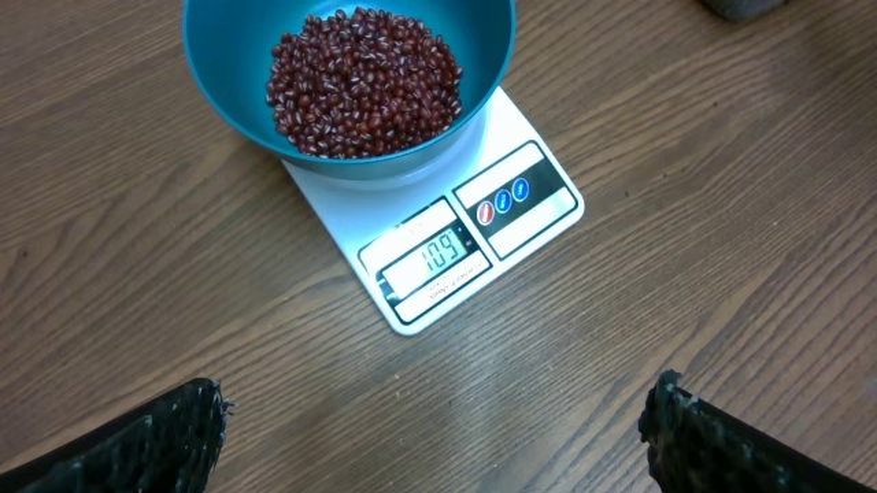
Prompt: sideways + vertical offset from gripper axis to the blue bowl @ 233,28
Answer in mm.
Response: Left 116 mm / up 74 mm

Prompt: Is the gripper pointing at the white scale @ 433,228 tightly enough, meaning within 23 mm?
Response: No

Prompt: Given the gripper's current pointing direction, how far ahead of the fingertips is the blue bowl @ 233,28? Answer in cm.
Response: Roughly 21 cm

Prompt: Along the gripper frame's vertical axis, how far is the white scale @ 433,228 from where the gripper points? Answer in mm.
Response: Down 41 mm

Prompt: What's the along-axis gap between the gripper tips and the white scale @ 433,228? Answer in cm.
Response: Roughly 19 cm

